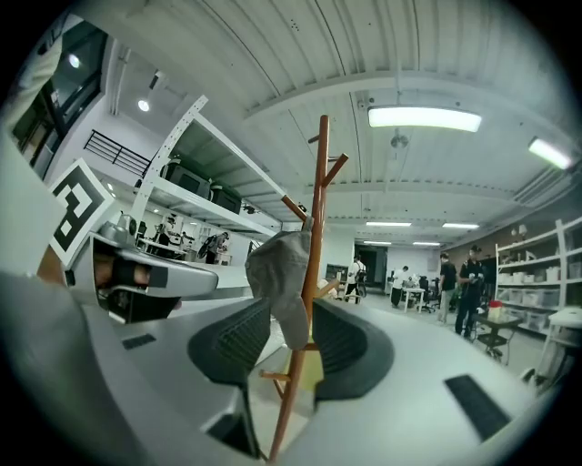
pixel column 226, row 189 z distance from camera	89 cm
3D dist pixel column 351, row 215 to pixel column 390, row 280	297 cm
the rack pole seen at column 315, row 227 to pixel column 368, row 188 straight line	254 cm
